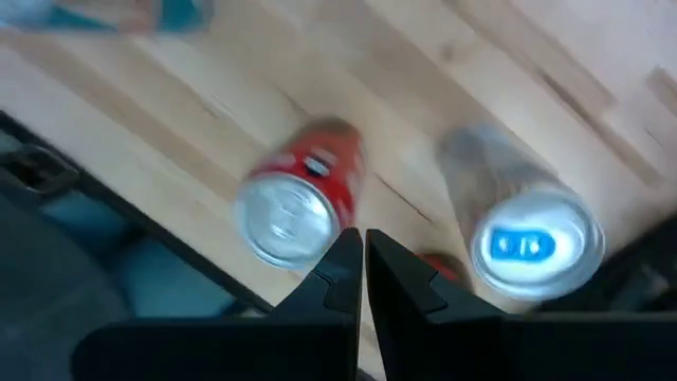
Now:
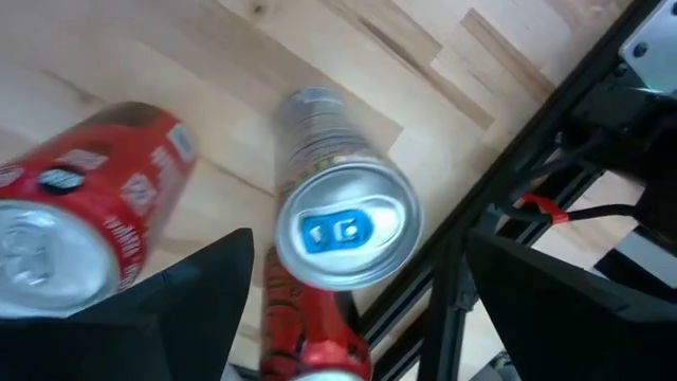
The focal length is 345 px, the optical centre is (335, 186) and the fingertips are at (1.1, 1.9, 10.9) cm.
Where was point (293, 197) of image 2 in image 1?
[492, 211]
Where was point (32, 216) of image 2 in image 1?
[298, 188]
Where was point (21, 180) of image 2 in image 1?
[297, 162]
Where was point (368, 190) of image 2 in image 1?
[556, 218]
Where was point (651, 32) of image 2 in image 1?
out of view
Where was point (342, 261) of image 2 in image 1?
[519, 272]
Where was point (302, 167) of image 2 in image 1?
[500, 190]
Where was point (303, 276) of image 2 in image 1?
[481, 277]
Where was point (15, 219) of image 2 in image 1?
[289, 187]
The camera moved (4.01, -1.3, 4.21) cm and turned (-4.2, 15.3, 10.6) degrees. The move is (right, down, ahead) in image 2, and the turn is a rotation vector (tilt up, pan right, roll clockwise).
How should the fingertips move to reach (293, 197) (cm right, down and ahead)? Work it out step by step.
Same point in image 1: (492, 211)
Lens distortion: small
With the camera's turn undone = (492, 211) rotated by (4.2, -15.3, -10.6) degrees = (391, 166)
Disparity in x = 391 - 293 = 98 px
Pixels from centre = 391 - 335 = 56 px
Depth = (focal length · move right - pixels from centre · move ahead) / disparity = (345 · 4.01 - 56 · 4.21) / 98 = (1383.45 - 235.76) / 98 = 1147.69 / 98 = 11.7 cm
Right of the camera = (x - centre x) · depth / focal length = (293 - 335) · 11.7 / 345 = -1.4 cm
Down from the camera = (y - centre y) · depth / focal length = (197 - 186) · 11.7 / 345 = 0.4 cm
From the fingertips = (right, down, depth) - fingertips = (-1.4, 0.4, 11.7) - (1.1, 1.9, 10.9) = (-2.5, -1.5, 0.8) cm
Would the fingertips close on that exact spot? maybe
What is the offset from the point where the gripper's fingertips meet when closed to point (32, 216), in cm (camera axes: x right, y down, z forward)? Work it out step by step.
Same point in image 1: (298, 188)
Lens distortion: small
With the camera's turn undone = (298, 188) rotated by (4.2, -15.3, -10.6) degrees = (199, 178)
Disparity in x = 199 - 32 = 167 px
Pixels from centre = 199 - 335 = -136 px
Depth = (focal length · move right - pixels from centre · move ahead) / disparity = (345 · 4.01 - (-136) · 4.21) / 167 = (1383.45 - (-572.56)) / 167 = 1956.01 / 167 = 11.7 cm
Right of the camera = (x - centre x) · depth / focal length = (32 - 335) · 11.7 / 345 = -10.3 cm
Down from the camera = (y - centre y) · depth / focal length = (216 - 186) · 11.7 / 345 = 1.0 cm
From the fingertips = (right, down, depth) - fingertips = (-10.3, 1.0, 11.7) - (1.1, 1.9, 10.9) = (-11.4, -0.9, 0.8) cm
Would the fingertips close on that exact spot? no
